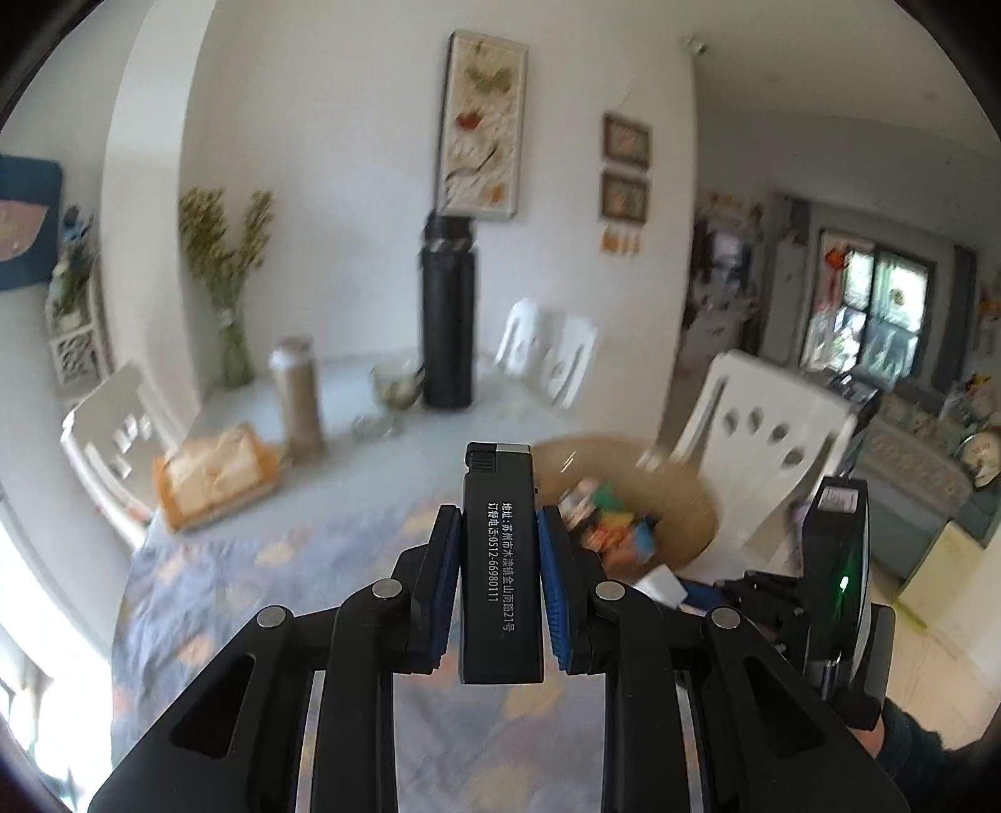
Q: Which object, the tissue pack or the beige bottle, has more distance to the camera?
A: The beige bottle
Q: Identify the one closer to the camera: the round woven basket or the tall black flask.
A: The round woven basket
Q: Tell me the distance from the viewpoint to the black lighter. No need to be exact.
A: 11 centimeters
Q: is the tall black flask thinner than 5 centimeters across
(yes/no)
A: No
